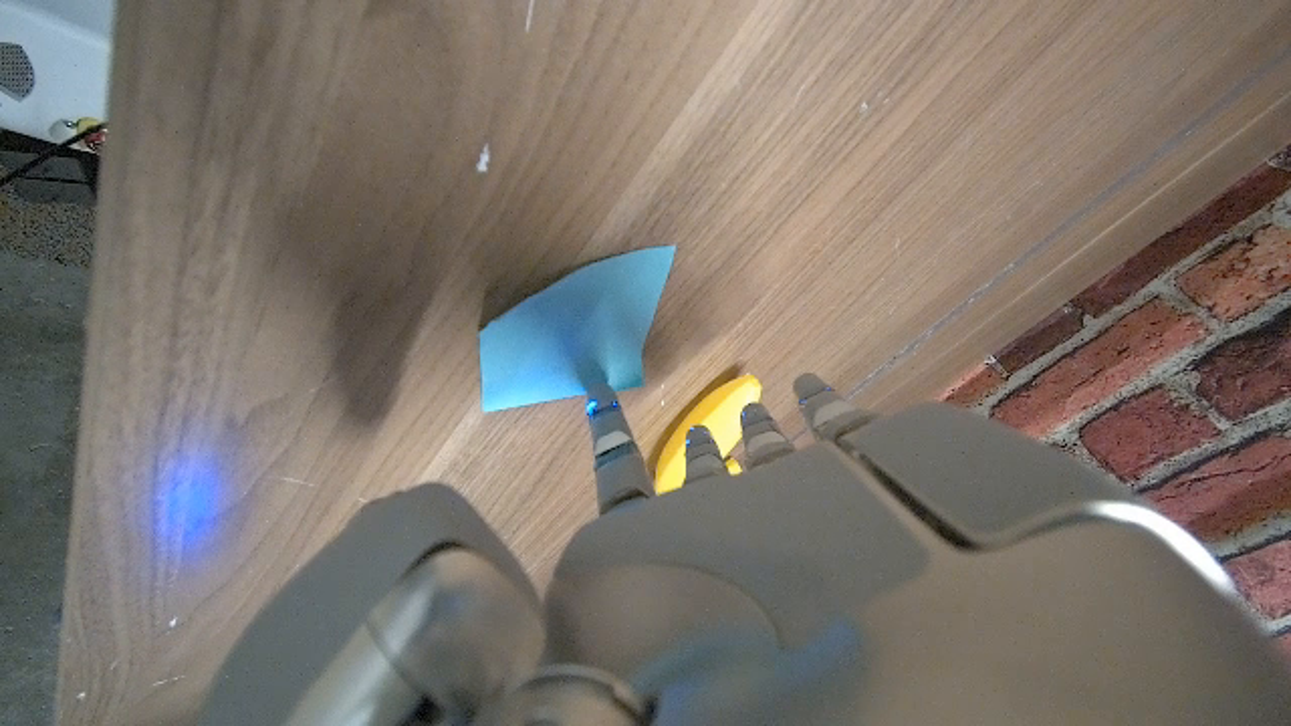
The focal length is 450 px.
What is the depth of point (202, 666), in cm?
27.4
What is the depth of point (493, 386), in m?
0.191
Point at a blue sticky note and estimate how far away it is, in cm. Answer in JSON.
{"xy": [575, 329], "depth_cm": 18.5}
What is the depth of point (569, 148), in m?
0.129
